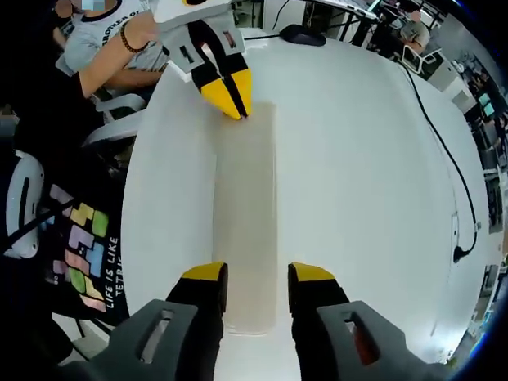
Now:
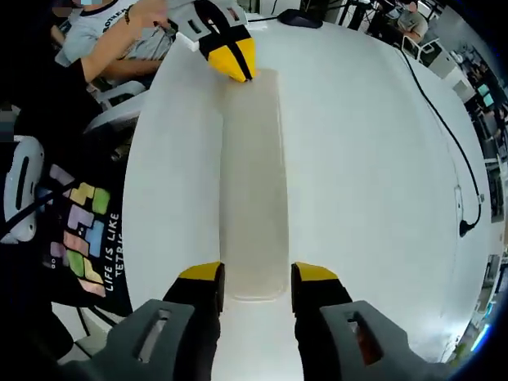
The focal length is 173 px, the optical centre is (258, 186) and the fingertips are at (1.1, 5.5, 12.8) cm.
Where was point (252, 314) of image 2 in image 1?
[247, 346]
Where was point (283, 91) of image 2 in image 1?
[280, 127]
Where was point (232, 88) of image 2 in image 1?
[226, 124]
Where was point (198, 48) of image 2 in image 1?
[191, 79]
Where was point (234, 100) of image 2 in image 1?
[228, 137]
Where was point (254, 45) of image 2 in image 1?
[250, 77]
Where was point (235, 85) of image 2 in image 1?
[229, 121]
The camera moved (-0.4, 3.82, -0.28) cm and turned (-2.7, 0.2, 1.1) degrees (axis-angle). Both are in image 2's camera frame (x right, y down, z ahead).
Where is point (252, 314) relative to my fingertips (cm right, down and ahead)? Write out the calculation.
In image 1: (247, 346)
Lens distortion: too large to triangulate
Depth ≈ 14.1 cm
Right of the camera ≈ -0.6 cm
Down from the camera ≈ 13.0 cm
From the fingertips = (right, down, depth) - fingertips = (-0.6, 13.0, 14.1) - (1.1, 5.5, 12.8) = (-1.7, 7.5, 1.3) cm
If I closed now, would that point be between the fingertips? no
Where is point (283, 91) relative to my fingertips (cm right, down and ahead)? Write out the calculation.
In image 1: (280, 127)
Lens distortion: too large to triangulate
Depth ≈ 19.6 cm
Right of the camera ≈ 3.2 cm
Down from the camera ≈ -12.1 cm
From the fingertips = (right, down, depth) - fingertips = (3.2, -12.1, 19.6) - (1.1, 5.5, 12.8) = (2.1, -17.6, 6.8) cm
If I closed now, would that point be between the fingertips? no
